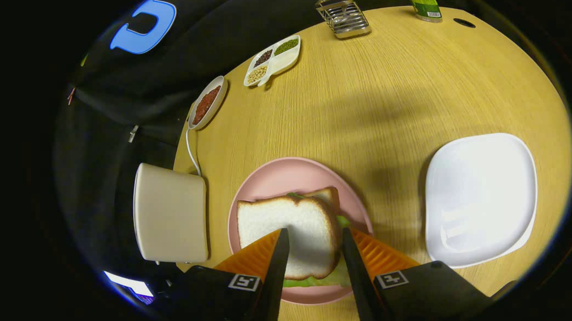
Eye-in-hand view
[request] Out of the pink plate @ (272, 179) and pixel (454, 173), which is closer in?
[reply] pixel (454, 173)
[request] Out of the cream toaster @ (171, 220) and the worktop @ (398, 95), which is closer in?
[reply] worktop
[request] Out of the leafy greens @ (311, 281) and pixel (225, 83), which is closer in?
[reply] leafy greens @ (311, 281)
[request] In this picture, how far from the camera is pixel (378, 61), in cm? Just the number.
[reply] 21.1
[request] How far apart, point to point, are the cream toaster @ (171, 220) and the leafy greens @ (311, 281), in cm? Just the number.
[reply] 27.2
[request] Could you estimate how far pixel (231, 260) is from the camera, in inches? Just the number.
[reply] 3.8
